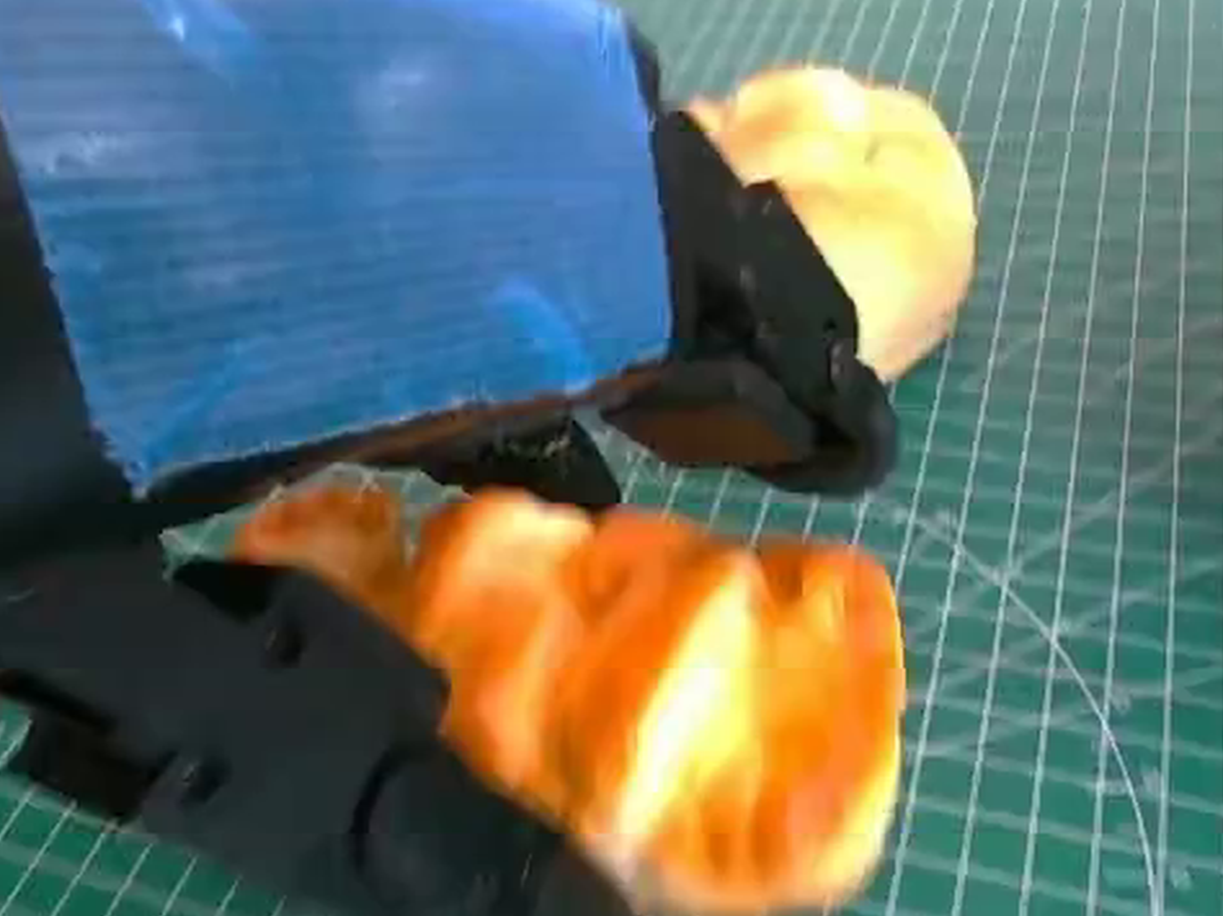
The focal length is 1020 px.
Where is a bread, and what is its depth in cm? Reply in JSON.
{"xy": [865, 161], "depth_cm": 19.4}
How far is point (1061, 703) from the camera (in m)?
0.170
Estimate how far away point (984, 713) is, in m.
0.171
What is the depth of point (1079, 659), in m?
0.175
